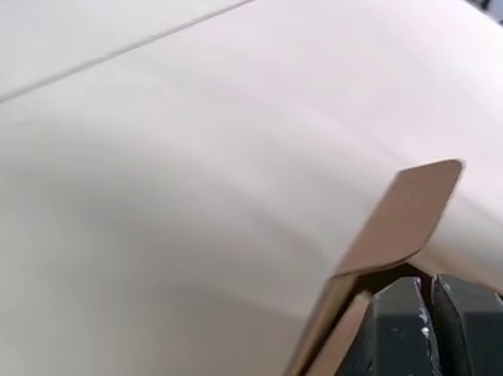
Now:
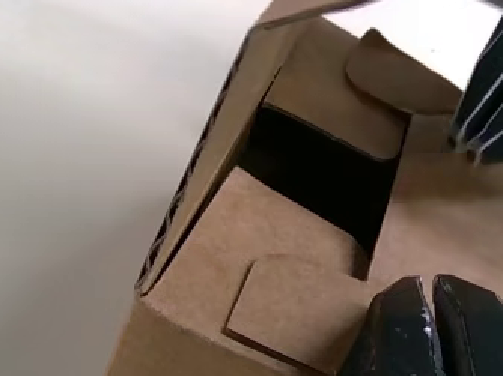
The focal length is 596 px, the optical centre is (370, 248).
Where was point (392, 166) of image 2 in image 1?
hidden
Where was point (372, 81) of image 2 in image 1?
hidden
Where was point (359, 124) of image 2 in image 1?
hidden
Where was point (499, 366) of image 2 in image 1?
on the gripper
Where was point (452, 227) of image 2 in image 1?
out of view
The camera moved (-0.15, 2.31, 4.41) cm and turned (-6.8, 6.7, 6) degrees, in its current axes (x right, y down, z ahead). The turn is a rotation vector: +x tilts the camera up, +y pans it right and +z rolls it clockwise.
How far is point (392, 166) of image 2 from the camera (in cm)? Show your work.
Same point in image 1: hidden, so can't triangulate
Depth by eye ≈ 12.8 cm
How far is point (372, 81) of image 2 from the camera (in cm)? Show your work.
Same point in image 1: hidden, so can't triangulate
Depth by eye ≈ 13.5 cm
